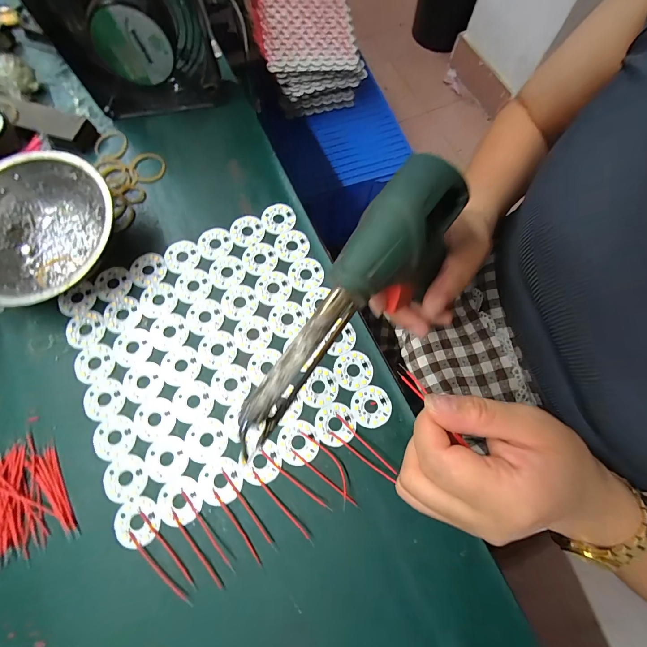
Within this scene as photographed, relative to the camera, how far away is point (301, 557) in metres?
0.219

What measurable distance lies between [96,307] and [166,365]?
8.2 centimetres

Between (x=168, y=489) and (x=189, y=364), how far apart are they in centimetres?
9.1

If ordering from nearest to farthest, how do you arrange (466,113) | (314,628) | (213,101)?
(314,628) < (213,101) < (466,113)

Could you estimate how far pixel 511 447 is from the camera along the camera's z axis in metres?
0.166

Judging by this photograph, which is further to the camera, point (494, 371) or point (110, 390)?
point (494, 371)

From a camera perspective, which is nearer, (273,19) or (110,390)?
(110,390)

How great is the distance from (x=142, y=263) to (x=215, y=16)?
1.579 ft

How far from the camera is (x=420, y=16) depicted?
1265 millimetres

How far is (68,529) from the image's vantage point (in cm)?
22.0

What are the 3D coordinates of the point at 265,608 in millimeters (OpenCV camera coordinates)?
(-39, 191, 211)

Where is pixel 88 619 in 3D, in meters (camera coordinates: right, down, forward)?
(-0.154, 0.193, 0.206)

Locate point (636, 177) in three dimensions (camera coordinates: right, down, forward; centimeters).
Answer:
(17.6, -8.2, 17.8)

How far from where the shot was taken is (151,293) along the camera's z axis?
0.887ft

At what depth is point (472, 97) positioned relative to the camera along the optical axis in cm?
132.1

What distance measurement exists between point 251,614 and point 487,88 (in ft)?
5.500

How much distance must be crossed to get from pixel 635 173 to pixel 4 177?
17.60 inches

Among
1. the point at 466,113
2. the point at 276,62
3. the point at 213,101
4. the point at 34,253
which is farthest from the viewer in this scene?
the point at 466,113

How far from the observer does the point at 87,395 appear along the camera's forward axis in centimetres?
24.5

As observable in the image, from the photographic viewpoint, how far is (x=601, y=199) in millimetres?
196

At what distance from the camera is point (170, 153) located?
0.317 m

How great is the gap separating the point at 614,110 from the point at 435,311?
15.8cm
